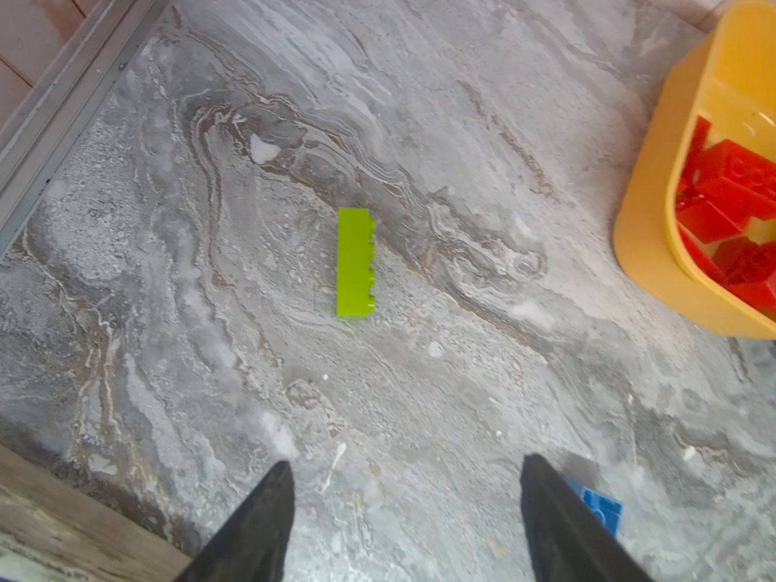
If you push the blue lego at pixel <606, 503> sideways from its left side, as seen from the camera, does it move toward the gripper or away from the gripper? away from the gripper
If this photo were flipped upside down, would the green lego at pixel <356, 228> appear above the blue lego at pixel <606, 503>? no
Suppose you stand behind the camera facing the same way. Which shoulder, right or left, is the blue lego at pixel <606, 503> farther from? left
